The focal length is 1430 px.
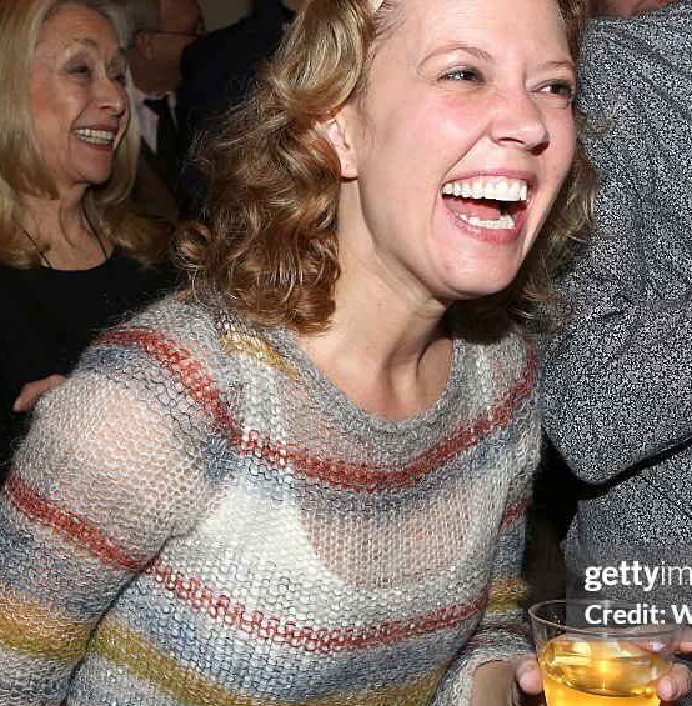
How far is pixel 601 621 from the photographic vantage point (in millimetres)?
1555

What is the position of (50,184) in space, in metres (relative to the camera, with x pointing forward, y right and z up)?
(2.96, -0.60, 0.34)

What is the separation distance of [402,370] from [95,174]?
5.34ft

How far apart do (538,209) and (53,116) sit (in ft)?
5.79

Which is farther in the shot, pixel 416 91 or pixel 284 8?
pixel 284 8

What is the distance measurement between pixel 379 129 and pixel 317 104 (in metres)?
0.08

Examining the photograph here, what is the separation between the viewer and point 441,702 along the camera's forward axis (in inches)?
63.5

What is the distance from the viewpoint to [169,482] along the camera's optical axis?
130cm

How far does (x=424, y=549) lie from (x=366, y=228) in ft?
1.10

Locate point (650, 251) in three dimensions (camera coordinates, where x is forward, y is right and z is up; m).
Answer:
(1.69, 0.36, 0.12)

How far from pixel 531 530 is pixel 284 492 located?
1.35 metres

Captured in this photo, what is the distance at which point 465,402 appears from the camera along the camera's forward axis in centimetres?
158

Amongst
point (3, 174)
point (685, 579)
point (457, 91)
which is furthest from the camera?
point (3, 174)

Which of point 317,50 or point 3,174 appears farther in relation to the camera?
point 3,174

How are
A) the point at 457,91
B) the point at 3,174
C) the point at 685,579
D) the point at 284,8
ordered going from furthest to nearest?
1. the point at 284,8
2. the point at 3,174
3. the point at 685,579
4. the point at 457,91

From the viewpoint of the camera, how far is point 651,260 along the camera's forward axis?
1695 millimetres

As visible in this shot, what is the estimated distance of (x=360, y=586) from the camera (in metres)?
1.41

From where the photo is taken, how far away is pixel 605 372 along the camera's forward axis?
62.6 inches

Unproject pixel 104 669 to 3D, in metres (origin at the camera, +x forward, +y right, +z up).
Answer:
(1.41, -0.24, -0.31)

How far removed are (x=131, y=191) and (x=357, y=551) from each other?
2.01 meters

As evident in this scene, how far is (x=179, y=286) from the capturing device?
2079 mm

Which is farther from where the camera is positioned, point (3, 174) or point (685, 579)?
point (3, 174)

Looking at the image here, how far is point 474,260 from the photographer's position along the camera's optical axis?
1.38m
